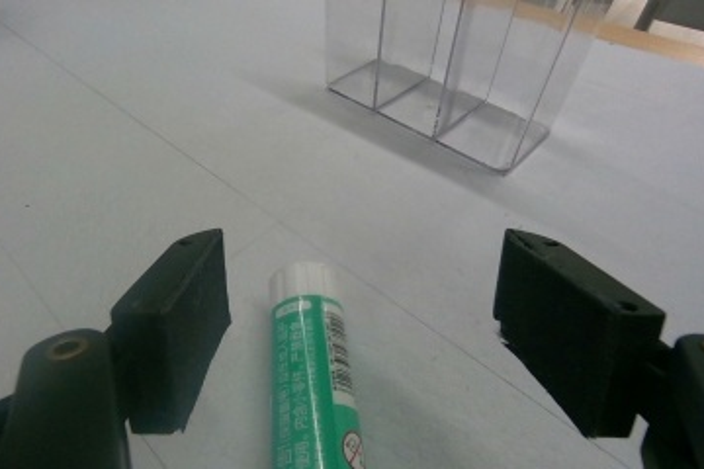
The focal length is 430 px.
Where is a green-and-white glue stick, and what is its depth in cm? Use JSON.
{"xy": [317, 434], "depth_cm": 10.9}
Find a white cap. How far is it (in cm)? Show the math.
Position in the image: (306, 278)
Endpoints: (271, 284), (335, 278)
Size in the image = √((335 − 271)² + (284 − 278)²) = 64 px
Actual size ≈ 2.2 cm
Depth = focal length × actual size ÷ size in the image = 430 × 2.2 ÷ 64 = 14.8 cm
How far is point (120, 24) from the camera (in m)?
0.343
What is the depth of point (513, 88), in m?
0.185
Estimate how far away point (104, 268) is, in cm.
17.5
